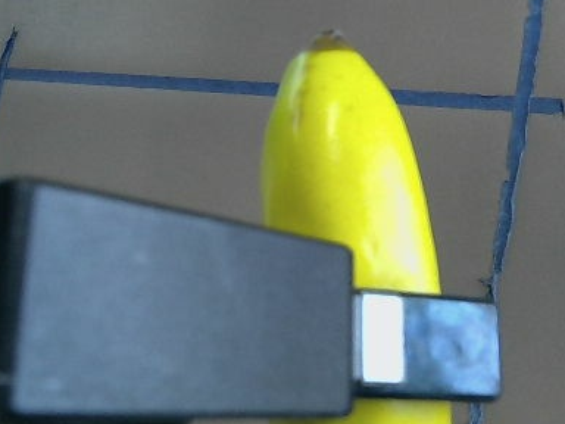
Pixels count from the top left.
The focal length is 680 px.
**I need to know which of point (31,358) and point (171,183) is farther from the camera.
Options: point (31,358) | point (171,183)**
point (171,183)

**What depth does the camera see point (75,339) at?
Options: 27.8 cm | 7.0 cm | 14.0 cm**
7.0 cm

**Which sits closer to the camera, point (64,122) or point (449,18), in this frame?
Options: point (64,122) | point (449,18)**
point (449,18)

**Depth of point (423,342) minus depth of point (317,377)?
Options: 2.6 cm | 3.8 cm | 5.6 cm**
2.6 cm

